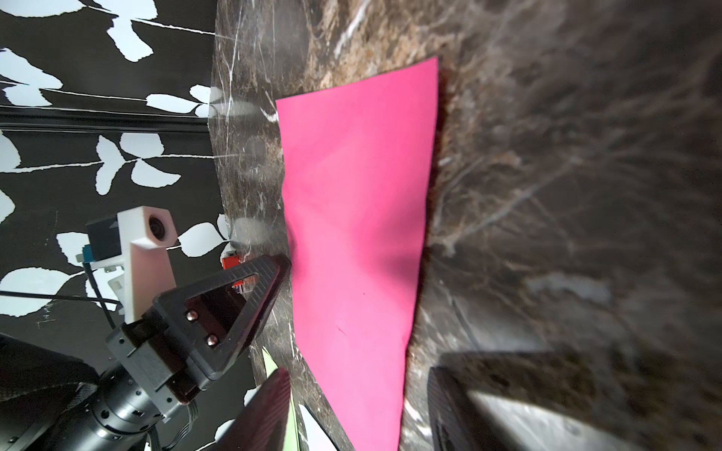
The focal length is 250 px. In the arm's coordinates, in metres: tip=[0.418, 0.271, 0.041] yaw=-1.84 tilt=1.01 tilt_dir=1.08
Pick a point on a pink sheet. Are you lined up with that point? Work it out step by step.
Pink sheet: at (357, 132)
Going straight down, the gripper lands at: (407, 350)
Gap right in the picture: about -0.036 m
Gap up in the picture: about 0.083 m
Picture right, in the arm's axes = (cos(yaw), sin(yaw)) = (cos(-1.84), sin(-1.84)) = (-0.266, -0.964)
Picture up, in the arm's axes = (-sin(yaw), cos(yaw)) = (0.964, -0.266)
Move = gap right * picture right + gap up * picture up = -0.036 * (-0.266, -0.964) + 0.083 * (0.964, -0.266) = (0.090, 0.013) m
New position = tip + move = (0.418, 0.271) + (0.090, 0.013) = (0.508, 0.284) m
Length of the move = sqrt(0.090^2 + 0.013^2) = 0.091 m
Lined up (within 0.02 m)? 0.091 >= 0.02, so no
